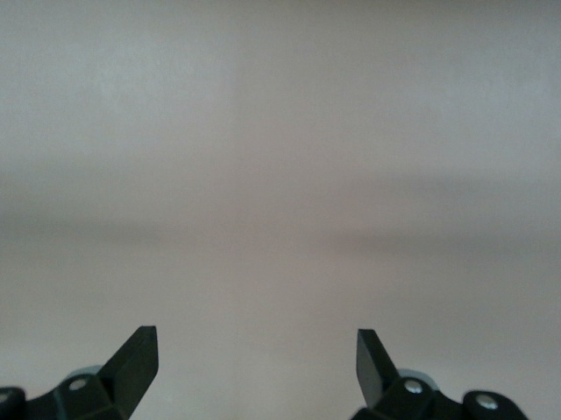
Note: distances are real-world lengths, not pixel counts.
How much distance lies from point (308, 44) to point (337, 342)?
481 millimetres

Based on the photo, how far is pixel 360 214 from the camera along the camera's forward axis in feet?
1.73

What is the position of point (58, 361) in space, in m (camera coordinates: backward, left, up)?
(-0.621, 0.415, -0.279)

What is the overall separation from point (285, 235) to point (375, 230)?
0.14 m

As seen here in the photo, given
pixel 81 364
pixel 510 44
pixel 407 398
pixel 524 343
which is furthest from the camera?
pixel 81 364

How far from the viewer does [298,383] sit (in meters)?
0.62

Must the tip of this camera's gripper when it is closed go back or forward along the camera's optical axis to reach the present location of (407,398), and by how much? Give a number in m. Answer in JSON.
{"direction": "back", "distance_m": 0.065}

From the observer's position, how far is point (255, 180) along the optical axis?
0.52m

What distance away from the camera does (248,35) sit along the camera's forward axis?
1.516ft

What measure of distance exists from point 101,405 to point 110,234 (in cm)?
50.6

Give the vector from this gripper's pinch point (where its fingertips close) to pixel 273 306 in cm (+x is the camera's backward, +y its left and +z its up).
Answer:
(-41.3, 0.6, -10.3)

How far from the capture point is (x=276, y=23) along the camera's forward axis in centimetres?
45.7

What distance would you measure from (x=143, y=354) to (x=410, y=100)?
18.52 inches

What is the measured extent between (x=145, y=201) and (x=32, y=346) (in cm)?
36.5

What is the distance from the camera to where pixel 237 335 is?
59.4 centimetres

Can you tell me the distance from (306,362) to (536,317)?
0.40m

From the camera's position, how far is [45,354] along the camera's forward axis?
61.7 cm

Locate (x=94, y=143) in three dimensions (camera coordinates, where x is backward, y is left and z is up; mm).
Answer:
(-509, 285, 102)

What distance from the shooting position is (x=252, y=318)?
0.58 metres

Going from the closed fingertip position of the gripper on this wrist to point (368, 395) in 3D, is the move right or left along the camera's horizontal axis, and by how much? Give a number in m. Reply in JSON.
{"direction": "right", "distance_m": 0.044}

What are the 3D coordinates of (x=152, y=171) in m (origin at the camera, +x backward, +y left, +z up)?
(-0.519, 0.200, 0.061)

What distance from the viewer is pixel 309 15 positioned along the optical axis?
45.3 centimetres

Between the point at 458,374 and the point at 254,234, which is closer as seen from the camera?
the point at 254,234

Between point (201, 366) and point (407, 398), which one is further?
point (201, 366)

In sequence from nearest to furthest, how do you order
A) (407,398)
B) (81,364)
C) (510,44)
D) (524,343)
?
(407,398), (510,44), (524,343), (81,364)

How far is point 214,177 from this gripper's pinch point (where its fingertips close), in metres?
0.38

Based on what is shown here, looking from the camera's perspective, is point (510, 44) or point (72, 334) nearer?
point (510, 44)
